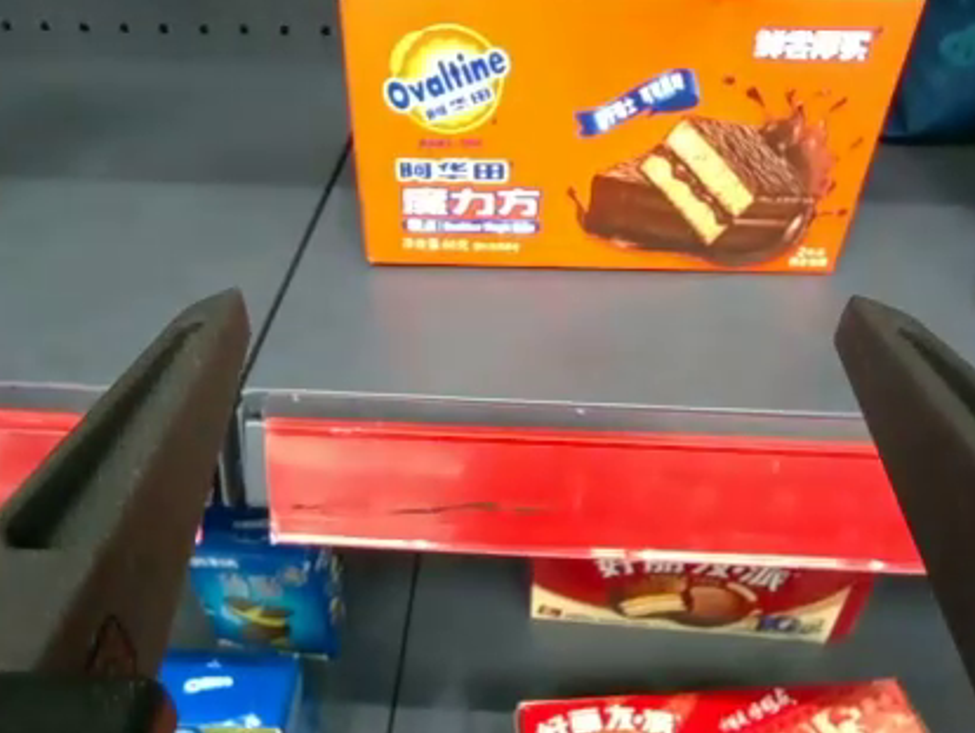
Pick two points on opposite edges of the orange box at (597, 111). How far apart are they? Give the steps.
Real size: about 18.2 cm
Opposite edges: (352, 106), (884, 117)
Size in the image = sqrt((884 - 352)^2 + (117 - 106)^2) = 532 px
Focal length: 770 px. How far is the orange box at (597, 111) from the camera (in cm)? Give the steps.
Distance = focal length * real size / size in the image = 770 * 18.2 / 532 = 26.3 cm
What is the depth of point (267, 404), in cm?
24.2
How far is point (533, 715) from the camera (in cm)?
48.3
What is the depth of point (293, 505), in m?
0.246
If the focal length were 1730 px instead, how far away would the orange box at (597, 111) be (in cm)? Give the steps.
Distance = focal length * real size / size in the image = 1730 * 18.2 / 532 = 59.2 cm
